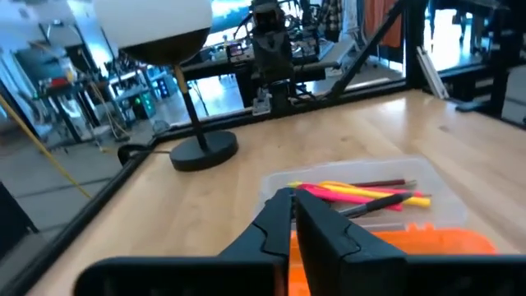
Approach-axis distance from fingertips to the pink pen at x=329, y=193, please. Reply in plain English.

Moving straight along its axis, the tool tip reaches the level of the pink pen at x=329, y=193 after 0.208 meters.

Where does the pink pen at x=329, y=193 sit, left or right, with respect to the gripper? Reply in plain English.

The pink pen at x=329, y=193 lies to the gripper's right.

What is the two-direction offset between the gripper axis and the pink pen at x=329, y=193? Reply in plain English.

To center the pink pen at x=329, y=193 on the tool axis, the gripper moves 0.073 meters right and 0.114 meters down.

